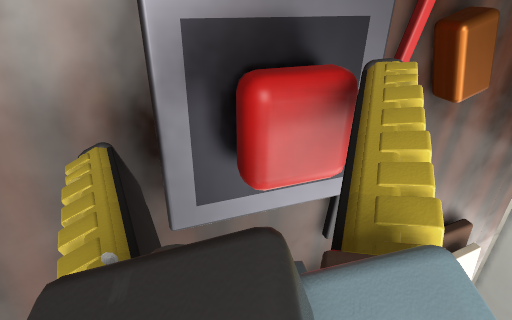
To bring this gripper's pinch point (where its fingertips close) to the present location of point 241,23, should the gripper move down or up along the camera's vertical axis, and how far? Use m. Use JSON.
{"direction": "up", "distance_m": 0.046}

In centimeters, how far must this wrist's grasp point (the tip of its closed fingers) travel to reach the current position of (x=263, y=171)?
2.1

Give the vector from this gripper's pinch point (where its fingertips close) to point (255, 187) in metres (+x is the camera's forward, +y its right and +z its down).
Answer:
(0.007, 0.007, 0.026)

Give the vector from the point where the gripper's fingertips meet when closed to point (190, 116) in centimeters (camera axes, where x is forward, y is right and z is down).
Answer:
(0.9, -2.4, -0.7)

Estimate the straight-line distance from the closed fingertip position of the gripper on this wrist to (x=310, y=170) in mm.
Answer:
39

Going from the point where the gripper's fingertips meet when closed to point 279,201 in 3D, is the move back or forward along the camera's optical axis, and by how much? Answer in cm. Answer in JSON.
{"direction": "forward", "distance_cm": 5.4}

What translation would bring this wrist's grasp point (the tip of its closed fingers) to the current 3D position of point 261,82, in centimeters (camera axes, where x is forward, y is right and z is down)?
(-1.4, 0.9, -1.8)

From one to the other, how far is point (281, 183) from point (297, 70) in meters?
0.051

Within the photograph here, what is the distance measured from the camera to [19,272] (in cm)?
18.6

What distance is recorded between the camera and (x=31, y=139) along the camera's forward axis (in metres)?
0.156

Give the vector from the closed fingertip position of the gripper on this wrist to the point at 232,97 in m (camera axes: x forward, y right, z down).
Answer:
(0.012, -0.004, -0.017)

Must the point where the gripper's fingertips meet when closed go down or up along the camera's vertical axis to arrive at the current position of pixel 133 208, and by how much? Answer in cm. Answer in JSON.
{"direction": "down", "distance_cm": 2.9}

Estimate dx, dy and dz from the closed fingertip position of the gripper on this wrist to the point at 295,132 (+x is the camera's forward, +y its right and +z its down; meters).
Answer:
(-0.003, 0.024, 0.001)

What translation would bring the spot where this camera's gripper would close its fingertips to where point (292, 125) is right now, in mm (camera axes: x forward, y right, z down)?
(-5, 22, -2)

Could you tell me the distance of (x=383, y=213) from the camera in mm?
70

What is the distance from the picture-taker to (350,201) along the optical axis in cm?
7.8

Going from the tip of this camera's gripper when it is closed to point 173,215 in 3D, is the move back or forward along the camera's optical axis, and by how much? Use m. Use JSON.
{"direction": "forward", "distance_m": 0.031}

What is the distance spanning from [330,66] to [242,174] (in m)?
0.063

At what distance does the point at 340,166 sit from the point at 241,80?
0.064 meters

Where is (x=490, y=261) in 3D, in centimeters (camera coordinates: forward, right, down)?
(215.8, 156.9, 67.9)
